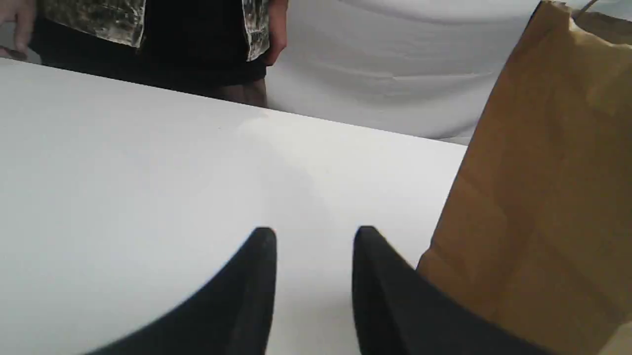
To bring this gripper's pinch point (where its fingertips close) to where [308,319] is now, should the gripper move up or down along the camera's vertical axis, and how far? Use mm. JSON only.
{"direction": "down", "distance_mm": 105}

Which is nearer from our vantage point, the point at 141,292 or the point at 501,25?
the point at 141,292

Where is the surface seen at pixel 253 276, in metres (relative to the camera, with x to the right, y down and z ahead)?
(-0.011, 0.025, 0.088)

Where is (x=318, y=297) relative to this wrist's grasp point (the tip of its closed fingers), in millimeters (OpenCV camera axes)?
(5, 95, 259)

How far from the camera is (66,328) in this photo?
300 mm

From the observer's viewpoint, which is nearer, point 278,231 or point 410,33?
point 278,231

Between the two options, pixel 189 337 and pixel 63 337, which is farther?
pixel 63 337

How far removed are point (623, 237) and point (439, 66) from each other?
3.583ft

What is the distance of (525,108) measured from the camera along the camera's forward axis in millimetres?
249

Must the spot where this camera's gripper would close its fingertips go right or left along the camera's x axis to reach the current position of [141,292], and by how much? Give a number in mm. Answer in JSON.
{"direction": "left", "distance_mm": 130}

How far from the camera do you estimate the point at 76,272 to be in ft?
1.12

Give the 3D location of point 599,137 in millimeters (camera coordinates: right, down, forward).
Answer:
(137, -7, 213)

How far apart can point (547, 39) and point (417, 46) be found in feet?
3.23

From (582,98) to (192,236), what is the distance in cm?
32.2

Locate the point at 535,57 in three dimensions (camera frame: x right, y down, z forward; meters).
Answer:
(0.121, -0.051, 0.241)

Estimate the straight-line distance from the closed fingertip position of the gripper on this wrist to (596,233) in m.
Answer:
0.17

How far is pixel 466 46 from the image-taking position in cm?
120.3

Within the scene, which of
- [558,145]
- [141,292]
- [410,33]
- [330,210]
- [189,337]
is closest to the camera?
[189,337]

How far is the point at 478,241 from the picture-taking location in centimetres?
28.9

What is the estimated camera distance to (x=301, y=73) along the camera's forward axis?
3.909 feet

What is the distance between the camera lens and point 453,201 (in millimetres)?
309

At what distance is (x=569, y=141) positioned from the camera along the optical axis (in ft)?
0.74

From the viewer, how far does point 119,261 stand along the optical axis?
1.187 feet

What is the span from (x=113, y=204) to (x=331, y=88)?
2.883ft

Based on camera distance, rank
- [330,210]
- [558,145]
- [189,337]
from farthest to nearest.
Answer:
[330,210] → [558,145] → [189,337]

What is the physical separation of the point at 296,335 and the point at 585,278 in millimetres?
204

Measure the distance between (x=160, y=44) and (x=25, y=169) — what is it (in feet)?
1.08
